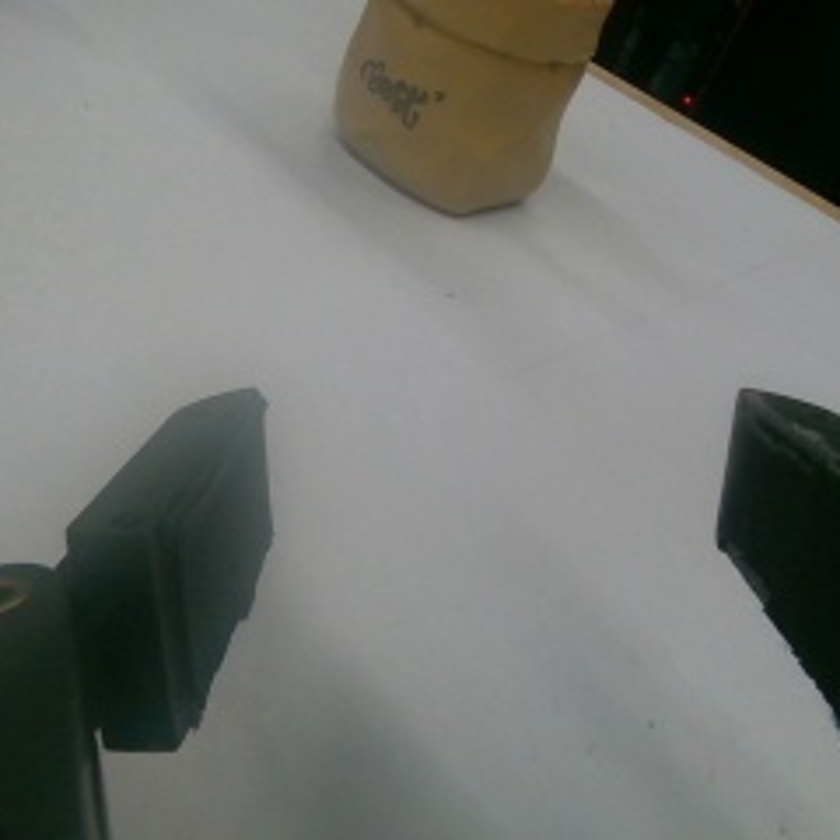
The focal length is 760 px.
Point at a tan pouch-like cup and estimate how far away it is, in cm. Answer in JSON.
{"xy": [460, 75], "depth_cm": 24.3}
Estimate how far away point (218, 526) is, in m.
0.08
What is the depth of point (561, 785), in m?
0.13
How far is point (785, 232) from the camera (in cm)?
36.4
